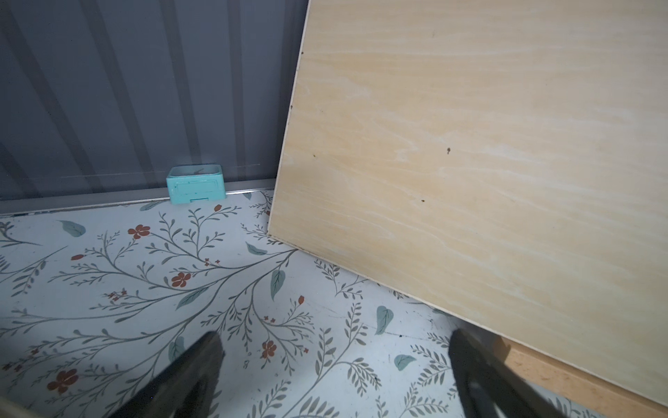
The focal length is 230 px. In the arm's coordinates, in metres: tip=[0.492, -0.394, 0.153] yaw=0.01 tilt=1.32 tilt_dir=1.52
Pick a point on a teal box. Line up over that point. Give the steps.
Teal box: pixel (195, 186)
Spot straight below the gripper: (294, 411)
Gap right in the picture: about -0.143 m
Gap up in the picture: about 0.185 m
Picture right, in the arm's axes = (cos(yaw), sin(yaw)) = (cos(0.01), sin(0.01)) = (1.000, 0.010)
Picture up, in the arm's axes = (-sin(yaw), cos(yaw)) = (-0.010, 1.000)
Move = gap right * picture right + gap up * picture up = -0.143 * (1.000, 0.010) + 0.185 * (-0.010, 1.000) = (-0.145, 0.184) m
Target = tip + move = (0.492, -0.394) + (-0.145, 0.184) = (0.347, -0.210) m
Length of the move = sqrt((-0.145)^2 + 0.184^2) = 0.234 m
Already lined up (within 0.02 m)? 0.234 >= 0.02, so no
